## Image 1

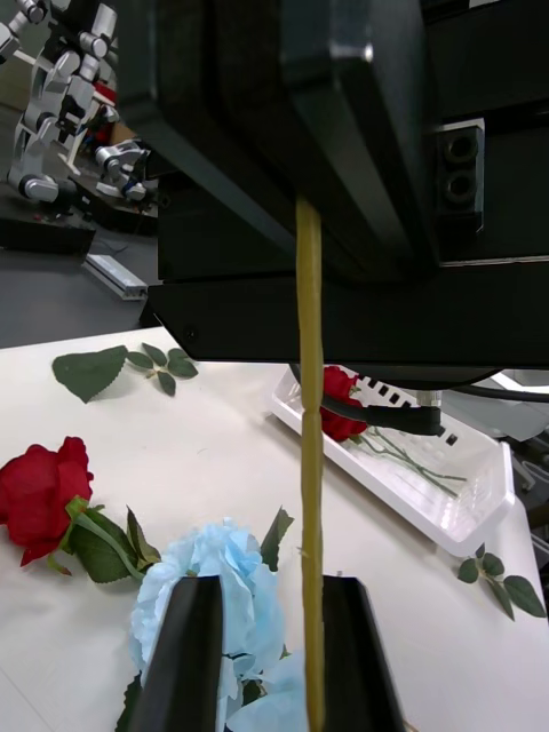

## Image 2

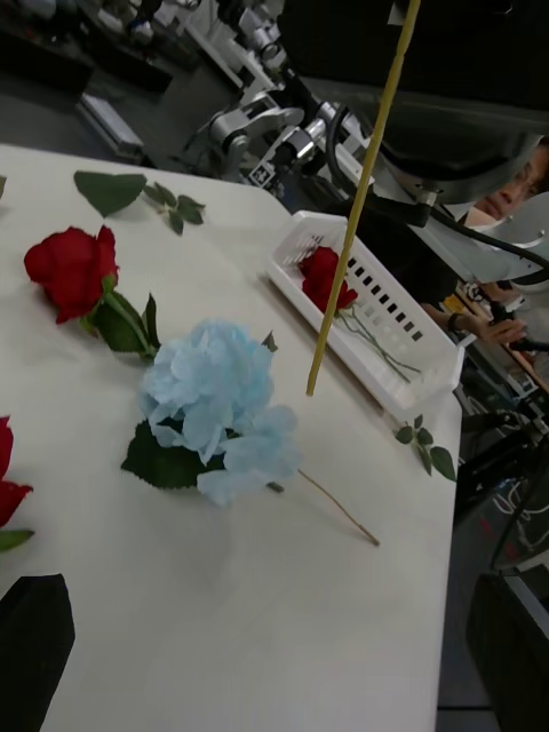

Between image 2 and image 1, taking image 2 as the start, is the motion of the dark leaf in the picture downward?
yes

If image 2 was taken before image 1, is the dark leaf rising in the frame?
no

